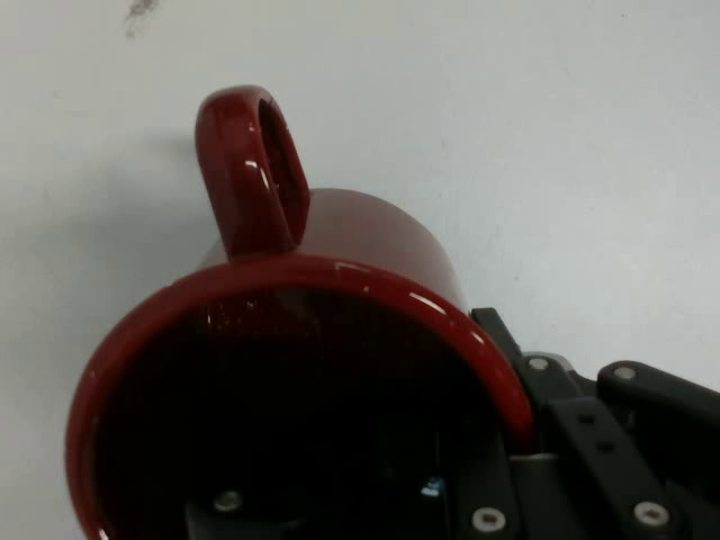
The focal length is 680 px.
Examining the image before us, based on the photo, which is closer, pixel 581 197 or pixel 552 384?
pixel 552 384

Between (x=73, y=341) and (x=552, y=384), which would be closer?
(x=552, y=384)

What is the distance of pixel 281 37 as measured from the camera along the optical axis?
0.234m

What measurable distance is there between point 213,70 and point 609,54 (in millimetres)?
137

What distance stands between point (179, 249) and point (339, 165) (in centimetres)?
6.2

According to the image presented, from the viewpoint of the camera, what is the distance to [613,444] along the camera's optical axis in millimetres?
112

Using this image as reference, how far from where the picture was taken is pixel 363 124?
9.27 inches

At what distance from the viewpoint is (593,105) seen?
0.782 feet

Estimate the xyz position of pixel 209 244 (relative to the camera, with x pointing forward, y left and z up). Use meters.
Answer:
(0.234, 0.052, 0.008)

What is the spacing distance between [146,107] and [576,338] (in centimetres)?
16.8

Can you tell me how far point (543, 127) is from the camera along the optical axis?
0.781ft

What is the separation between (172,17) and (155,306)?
0.142 metres

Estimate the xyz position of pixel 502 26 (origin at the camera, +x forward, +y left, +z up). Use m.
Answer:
(0.236, -0.049, 0.084)

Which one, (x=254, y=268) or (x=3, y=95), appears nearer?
(x=254, y=268)

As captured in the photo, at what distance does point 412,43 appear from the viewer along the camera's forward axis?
0.773 ft

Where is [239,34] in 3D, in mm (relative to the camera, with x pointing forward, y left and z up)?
(233, 41, 80)

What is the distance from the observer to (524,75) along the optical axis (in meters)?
0.237

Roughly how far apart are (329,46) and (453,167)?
0.060m

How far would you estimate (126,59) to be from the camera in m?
0.232

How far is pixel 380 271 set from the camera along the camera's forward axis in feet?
0.407

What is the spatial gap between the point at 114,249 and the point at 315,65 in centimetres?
9.3
